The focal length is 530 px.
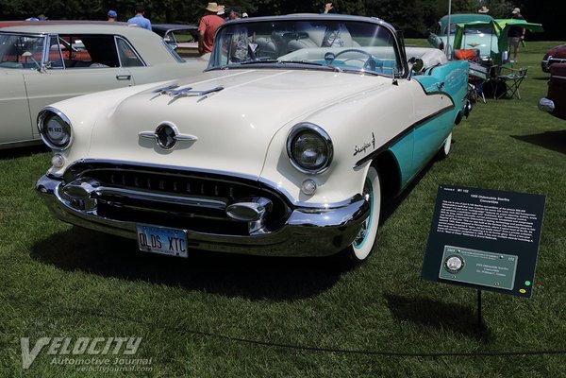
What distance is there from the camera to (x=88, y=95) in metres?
3.55

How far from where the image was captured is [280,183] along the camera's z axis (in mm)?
2617

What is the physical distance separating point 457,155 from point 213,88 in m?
3.82

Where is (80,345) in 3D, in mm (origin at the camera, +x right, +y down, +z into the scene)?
(-944, 728, 2480)

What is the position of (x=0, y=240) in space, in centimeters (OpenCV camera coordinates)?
(-194, 35, 366)

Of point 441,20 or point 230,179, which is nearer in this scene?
point 230,179

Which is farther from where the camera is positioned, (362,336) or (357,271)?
(357,271)

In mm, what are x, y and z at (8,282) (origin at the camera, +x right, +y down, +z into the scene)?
(-1588, 537, 3070)

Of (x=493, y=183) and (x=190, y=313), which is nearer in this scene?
(x=190, y=313)

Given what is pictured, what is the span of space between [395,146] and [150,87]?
175 cm

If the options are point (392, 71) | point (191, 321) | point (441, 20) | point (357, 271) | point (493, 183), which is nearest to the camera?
point (191, 321)

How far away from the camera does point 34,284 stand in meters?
3.04

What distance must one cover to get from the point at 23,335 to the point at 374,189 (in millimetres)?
2072

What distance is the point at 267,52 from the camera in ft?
13.6

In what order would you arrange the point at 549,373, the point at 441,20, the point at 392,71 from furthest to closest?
the point at 441,20
the point at 392,71
the point at 549,373

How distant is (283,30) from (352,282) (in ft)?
6.66

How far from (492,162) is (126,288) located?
14.0ft

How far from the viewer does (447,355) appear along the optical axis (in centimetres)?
238

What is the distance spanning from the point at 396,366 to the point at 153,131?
1696 mm

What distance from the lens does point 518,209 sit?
249 centimetres

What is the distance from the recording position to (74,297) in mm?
2902

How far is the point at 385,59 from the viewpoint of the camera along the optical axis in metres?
3.89

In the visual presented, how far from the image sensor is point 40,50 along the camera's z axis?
19.1ft
